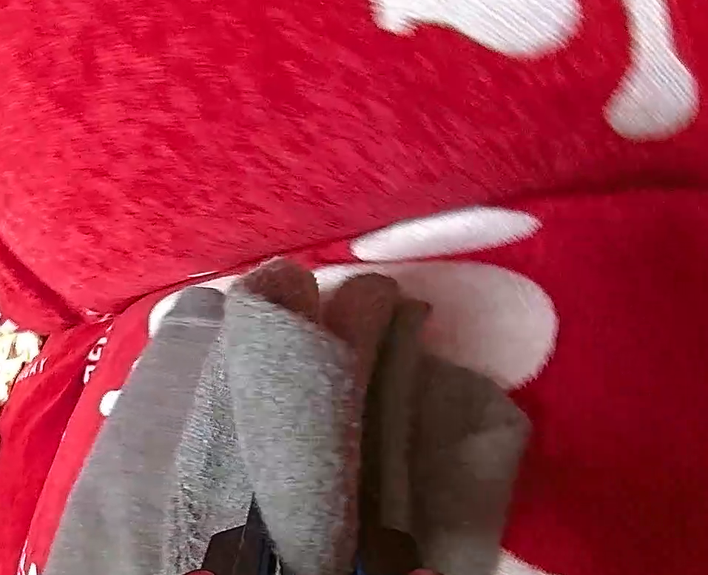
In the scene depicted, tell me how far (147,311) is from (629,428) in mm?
387

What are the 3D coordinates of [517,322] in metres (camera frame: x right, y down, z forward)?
(0.059, 0.011, 0.158)

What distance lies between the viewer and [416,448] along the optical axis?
13.8cm

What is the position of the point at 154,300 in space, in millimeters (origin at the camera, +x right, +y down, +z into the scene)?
(-179, 7, 387)

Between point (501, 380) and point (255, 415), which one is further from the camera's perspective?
point (501, 380)

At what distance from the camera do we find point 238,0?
0.395 feet

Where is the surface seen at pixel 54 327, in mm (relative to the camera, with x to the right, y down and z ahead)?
(-423, 39, 547)

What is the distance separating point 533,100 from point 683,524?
127 millimetres

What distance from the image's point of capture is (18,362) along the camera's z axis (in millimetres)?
692

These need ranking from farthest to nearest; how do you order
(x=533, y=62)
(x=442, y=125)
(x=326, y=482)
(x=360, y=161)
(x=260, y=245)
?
(x=260, y=245) > (x=360, y=161) > (x=442, y=125) > (x=533, y=62) > (x=326, y=482)

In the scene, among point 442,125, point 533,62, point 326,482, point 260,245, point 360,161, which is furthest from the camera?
point 260,245

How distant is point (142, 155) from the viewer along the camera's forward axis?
0.650ft

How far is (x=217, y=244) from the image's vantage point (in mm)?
264

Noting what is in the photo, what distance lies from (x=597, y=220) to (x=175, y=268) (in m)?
0.278

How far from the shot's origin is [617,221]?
15.6 cm

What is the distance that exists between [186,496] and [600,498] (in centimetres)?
12.7

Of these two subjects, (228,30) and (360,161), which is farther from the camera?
(360,161)

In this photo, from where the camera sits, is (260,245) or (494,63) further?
(260,245)

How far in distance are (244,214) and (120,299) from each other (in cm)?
28.4

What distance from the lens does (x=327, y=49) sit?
0.427 ft

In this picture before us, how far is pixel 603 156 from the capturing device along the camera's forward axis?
13.9 cm

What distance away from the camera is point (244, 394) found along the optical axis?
0.095m
